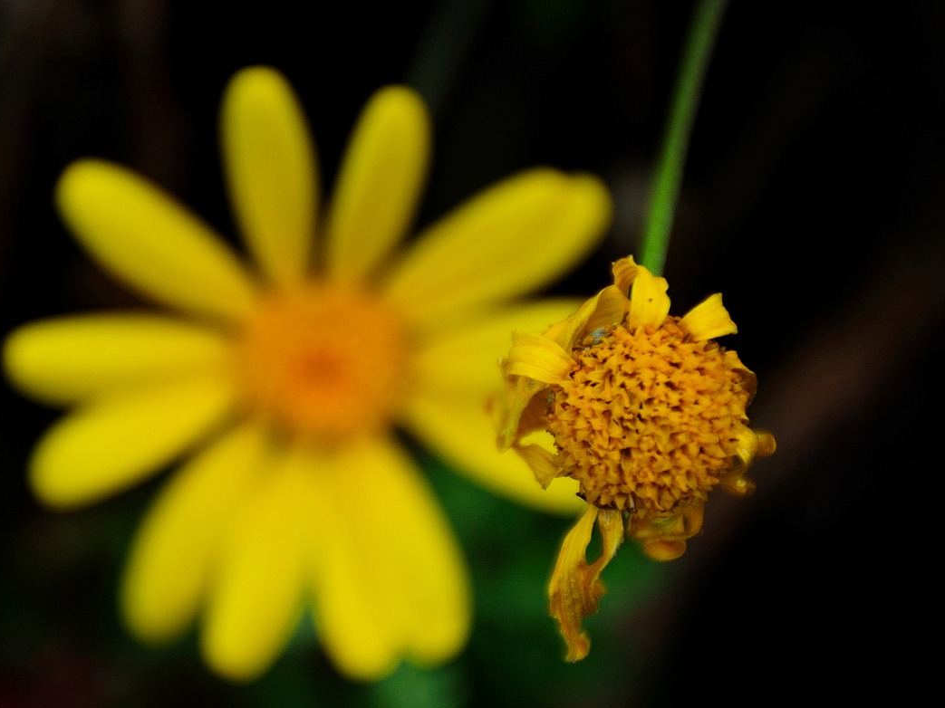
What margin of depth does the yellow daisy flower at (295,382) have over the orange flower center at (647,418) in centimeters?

4.2 cm

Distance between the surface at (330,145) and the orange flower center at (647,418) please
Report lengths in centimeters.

6.0 cm

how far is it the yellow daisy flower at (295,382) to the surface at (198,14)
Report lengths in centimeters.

3.5 cm

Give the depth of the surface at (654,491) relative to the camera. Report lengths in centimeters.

11.6 cm

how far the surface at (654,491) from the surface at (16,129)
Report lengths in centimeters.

6.8 cm

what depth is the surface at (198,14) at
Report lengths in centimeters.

16.0 cm

